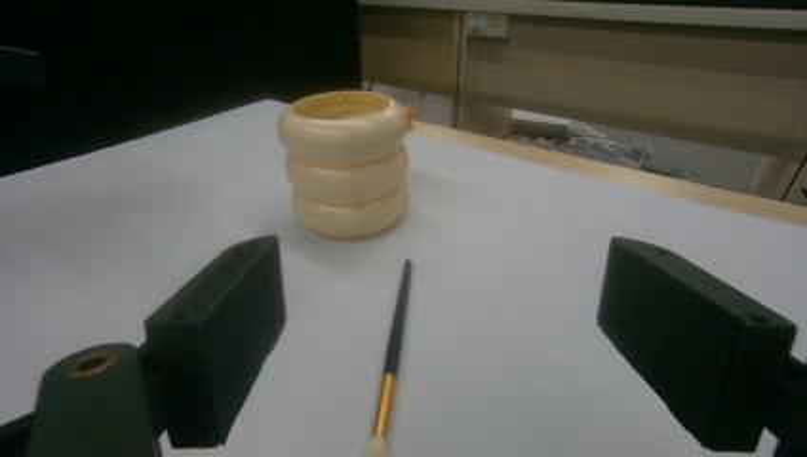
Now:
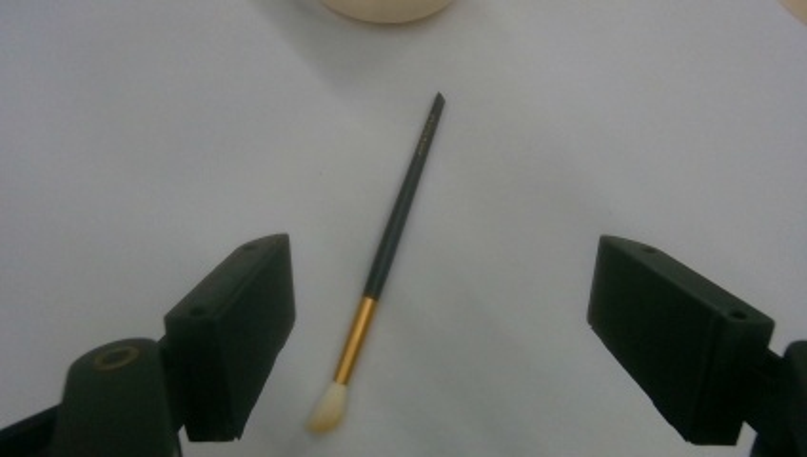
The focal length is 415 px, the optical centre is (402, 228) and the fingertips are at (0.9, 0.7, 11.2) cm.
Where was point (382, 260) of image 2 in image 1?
[393, 348]
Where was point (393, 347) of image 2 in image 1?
[418, 405]
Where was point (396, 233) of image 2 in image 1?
[399, 330]
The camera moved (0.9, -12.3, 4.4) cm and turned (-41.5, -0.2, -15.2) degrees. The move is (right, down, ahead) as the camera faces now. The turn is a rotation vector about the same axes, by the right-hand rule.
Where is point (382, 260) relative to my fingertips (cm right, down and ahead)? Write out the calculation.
Match in image 1: (393, 348)
Lens distortion: small
Without the rotation = (393, 348) rotated by (41.5, 0.2, 15.2) degrees = (404, 28)
Disparity in y = 28 − 260 = -232 px
Pixels from centre = 28 − 228 = -200 px
Depth = (focal length × move down − pixels from centre × move ahead) / disparity = (415 × (-12.3) − (-200) × 4.4) / (-232) = (-5104.5 − (-880)) / (-232) = -4224.5 / (-232) = 18.2 cm
Right of the camera = (x − centre x) × depth / focal length = (382 − 402) × 18.2 / 415 = -0.9 cm
Down from the camera = (y − centre y) × depth / focal length = (260 − 228) × 18.2 / 415 = 1.4 cm
From the fingertips = (right, down, depth) − fingertips = (-0.9, 1.4, 18.2) − (0.9, 0.7, 11.2) = (-1.8, 0.7, 7.0) cm
If I closed now, would that point be between the fingertips? no
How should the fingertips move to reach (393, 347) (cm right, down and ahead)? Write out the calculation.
Match in image 1: (418, 405)
Lens distortion: small
Without the rotation = (418, 405) rotated by (41.5, 0.2, 15.2) degrees = (414, 92)
Disparity in y = 92 − 347 = -255 px
Pixels from centre = 92 − 228 = -136 px
Depth = (focal length × move down − pixels from centre × move ahead) / disparity = (415 × (-12.3) − (-136) × 4.4) / (-255) = (-5104.5 − (-598.4)) / (-255) = -4506.1 / (-255) = 17.7 cm
Right of the camera = (x − centre x) × depth / focal length = (393 − 402) × 17.7 / 415 = -0.4 cm
Down from the camera = (y − centre y) × depth / focal length = (347 − 228) × 17.7 / 415 = 5.1 cm
From the fingertips = (right, down, depth) − fingertips = (-0.4, 5.1, 17.7) − (0.9, 0.7, 11.2) = (-1.3, 4.4, 6.5) cm
If I closed now, would that point be between the fingertips? no
